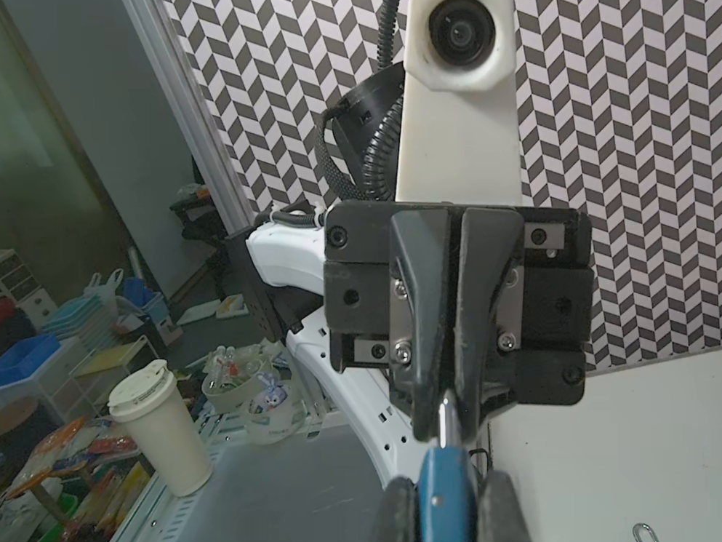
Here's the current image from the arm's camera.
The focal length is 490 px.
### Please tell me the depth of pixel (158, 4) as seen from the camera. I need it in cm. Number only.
63.7

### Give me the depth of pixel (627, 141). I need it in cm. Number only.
58.4

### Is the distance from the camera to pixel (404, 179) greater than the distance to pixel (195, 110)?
Nope.

